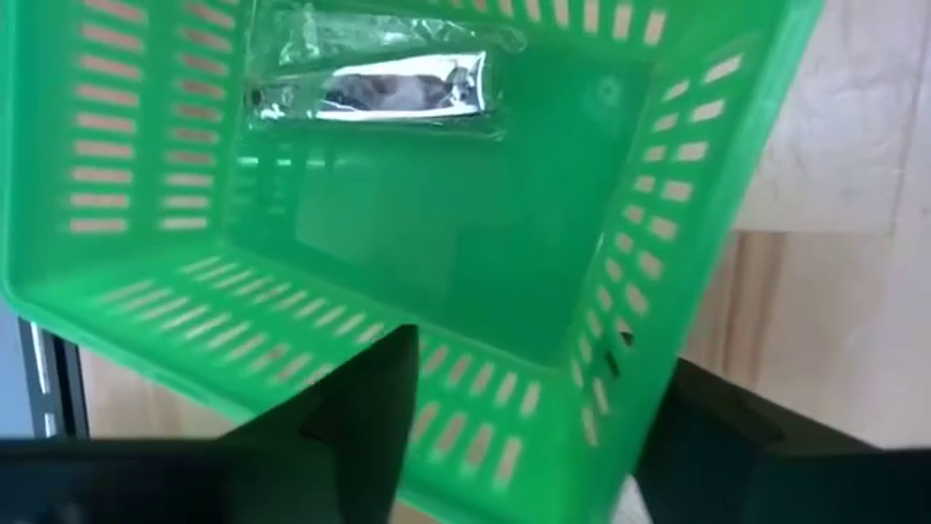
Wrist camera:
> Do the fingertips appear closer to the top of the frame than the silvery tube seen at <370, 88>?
No.
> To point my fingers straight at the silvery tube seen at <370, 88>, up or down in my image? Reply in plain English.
In my own camera frame, to point at the silvery tube seen at <370, 88> I have to go up.
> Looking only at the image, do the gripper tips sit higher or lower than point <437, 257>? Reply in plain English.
In the image, the gripper tips appear lower than point <437, 257>.
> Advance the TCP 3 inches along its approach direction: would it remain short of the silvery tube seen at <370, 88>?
No.
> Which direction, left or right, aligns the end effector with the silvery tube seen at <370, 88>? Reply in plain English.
For alignment with the silvery tube seen at <370, 88>, the direction of travel is left.
